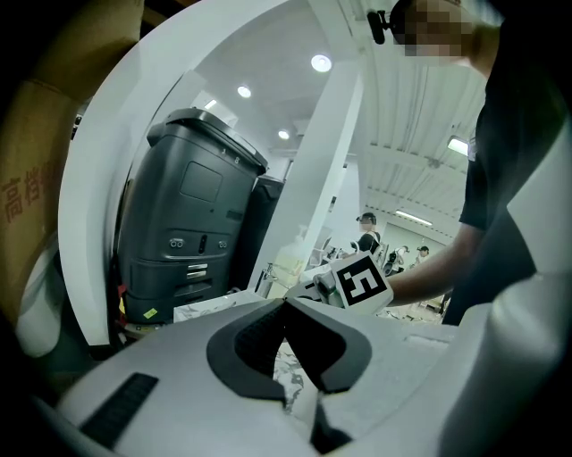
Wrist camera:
From the viewpoint of this photo, the pale pump bottle near (289, 261) is 42.1 centimeters away.
Of the pair the surface at (292, 128) and the surface at (321, 151), the one farther out is the surface at (292, 128).
The estimated depth of the surface at (386, 120) from the camera is 131.7 centimeters.
